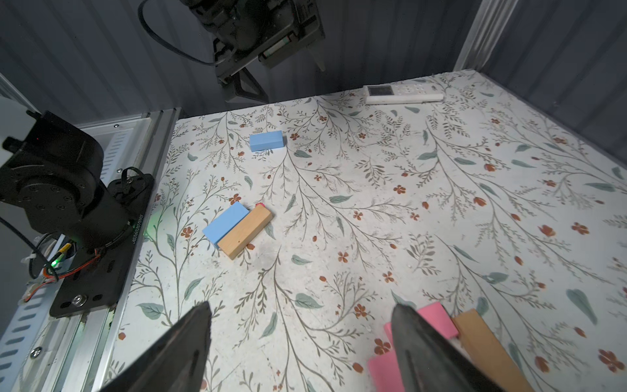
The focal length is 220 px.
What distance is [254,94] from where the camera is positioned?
288mm

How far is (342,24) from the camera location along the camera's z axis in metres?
0.445

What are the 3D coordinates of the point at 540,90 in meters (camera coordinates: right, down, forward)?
(0.492, -0.197, 0.454)

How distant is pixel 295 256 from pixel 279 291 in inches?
1.68

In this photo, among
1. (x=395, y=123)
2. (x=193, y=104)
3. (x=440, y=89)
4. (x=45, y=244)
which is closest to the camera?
(x=45, y=244)

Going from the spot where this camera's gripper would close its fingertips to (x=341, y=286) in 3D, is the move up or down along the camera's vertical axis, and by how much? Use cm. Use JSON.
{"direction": "down", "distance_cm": 5.0}

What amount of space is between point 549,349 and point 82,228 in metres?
0.498

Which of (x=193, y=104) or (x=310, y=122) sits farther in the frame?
(x=193, y=104)

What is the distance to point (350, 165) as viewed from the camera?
1.200 feet

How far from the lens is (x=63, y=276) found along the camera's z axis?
0.821 feet

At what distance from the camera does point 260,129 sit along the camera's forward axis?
44.0cm

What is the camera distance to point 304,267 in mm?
267

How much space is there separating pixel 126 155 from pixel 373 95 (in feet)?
1.645

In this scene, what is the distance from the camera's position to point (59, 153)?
204mm

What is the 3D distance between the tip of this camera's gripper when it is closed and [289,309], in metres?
0.161

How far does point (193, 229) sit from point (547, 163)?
1.780ft

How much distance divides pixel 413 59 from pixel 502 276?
1.557ft

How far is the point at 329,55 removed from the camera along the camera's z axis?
483mm

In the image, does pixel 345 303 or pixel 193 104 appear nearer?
pixel 345 303

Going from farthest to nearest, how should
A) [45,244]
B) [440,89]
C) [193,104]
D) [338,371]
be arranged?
[193,104] → [440,89] → [45,244] → [338,371]

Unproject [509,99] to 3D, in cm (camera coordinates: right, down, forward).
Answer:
(42.3, -17.8, 44.9)

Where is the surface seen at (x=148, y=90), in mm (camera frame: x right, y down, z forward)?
(-341, -208, 481)

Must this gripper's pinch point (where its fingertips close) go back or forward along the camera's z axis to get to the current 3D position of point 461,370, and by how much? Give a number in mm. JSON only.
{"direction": "back", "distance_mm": 33}

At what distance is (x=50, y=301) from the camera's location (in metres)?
0.257

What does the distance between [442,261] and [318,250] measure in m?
0.148

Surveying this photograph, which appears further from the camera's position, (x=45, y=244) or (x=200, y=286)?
(x=45, y=244)

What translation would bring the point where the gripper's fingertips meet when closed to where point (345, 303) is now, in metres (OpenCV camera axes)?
(0.045, 0.063, 0.145)
